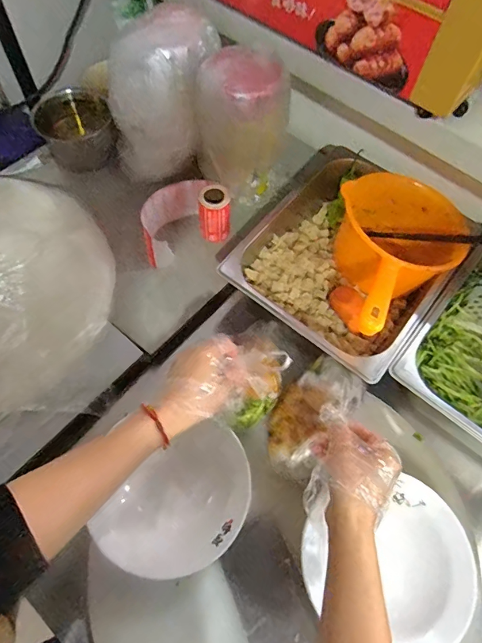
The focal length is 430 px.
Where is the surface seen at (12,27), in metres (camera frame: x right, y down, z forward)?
(-0.386, -0.496, 0.723)

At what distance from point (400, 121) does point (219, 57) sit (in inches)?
11.06

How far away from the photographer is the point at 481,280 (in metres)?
0.700

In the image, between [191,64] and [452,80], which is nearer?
[452,80]

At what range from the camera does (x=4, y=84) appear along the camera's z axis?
0.816 m

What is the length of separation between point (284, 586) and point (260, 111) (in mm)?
603

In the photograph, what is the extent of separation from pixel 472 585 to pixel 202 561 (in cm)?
29.6

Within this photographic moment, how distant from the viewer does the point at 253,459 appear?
56.4 centimetres

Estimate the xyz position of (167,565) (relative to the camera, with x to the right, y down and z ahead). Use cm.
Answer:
(-8.2, 27.1, 47.7)

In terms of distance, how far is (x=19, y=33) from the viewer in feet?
2.422

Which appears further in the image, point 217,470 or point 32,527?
point 217,470

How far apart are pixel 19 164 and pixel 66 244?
0.248 metres

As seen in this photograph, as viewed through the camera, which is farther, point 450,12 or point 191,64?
point 191,64

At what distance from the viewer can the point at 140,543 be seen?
49.2cm

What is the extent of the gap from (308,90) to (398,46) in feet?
0.541

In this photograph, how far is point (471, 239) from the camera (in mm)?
613

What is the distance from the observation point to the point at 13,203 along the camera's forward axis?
0.694 meters

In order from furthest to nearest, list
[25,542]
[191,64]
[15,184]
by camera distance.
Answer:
[15,184] > [191,64] > [25,542]

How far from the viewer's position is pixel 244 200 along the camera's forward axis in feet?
2.354

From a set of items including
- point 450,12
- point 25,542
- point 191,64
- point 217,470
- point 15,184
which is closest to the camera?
point 25,542

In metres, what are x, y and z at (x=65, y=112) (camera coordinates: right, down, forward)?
(-0.310, -0.368, 0.754)

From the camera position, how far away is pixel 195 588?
51.1cm

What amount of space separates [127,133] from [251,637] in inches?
28.21
